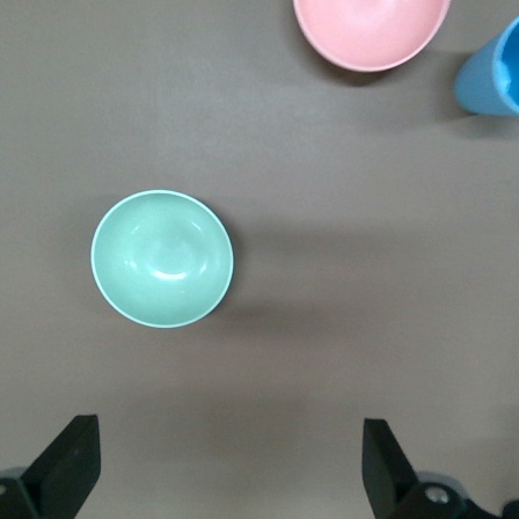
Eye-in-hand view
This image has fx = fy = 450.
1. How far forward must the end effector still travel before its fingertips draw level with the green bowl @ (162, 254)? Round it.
Roughly 31 cm.
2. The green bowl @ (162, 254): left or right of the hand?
My answer: left.
